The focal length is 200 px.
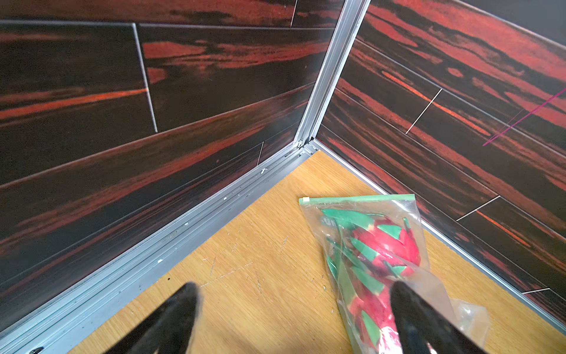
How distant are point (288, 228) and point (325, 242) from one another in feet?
0.26

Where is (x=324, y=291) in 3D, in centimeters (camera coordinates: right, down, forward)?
(6.0, 18.0, 34.1)

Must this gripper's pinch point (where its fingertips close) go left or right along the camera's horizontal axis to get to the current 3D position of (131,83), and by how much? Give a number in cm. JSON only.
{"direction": "left", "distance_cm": 15.2}

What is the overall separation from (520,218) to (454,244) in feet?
0.46

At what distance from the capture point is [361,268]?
298 mm

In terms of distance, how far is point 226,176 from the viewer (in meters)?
0.42

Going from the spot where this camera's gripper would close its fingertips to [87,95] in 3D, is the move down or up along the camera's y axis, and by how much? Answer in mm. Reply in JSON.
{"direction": "up", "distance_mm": 118}

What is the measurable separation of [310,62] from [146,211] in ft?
1.29

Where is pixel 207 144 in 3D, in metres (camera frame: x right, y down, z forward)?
(-0.134, -0.053, 0.320)

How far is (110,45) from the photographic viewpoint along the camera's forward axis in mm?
162

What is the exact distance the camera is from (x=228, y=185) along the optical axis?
0.45m

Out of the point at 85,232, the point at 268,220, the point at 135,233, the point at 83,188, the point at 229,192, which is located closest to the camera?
the point at 83,188

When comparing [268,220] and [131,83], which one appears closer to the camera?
[131,83]

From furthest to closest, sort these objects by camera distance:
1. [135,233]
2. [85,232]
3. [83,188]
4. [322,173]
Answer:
1. [322,173]
2. [135,233]
3. [85,232]
4. [83,188]

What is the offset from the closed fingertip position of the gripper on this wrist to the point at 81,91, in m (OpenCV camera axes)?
(-0.174, -0.119, 0.069)

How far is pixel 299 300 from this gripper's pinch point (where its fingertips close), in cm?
26.2

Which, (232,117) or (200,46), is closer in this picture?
(200,46)

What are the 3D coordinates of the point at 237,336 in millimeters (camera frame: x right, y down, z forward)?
(-72, 200, 270)

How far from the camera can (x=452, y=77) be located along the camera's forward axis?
36.6 cm

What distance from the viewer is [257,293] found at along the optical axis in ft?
1.02

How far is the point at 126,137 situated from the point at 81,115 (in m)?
0.04

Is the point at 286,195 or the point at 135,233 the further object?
the point at 286,195

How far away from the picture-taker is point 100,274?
11.50 inches

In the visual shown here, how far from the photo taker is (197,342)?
0.26 metres

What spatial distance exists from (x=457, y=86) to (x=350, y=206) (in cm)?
28.6

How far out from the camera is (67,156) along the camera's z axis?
0.18 metres

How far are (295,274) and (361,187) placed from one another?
12.08 inches
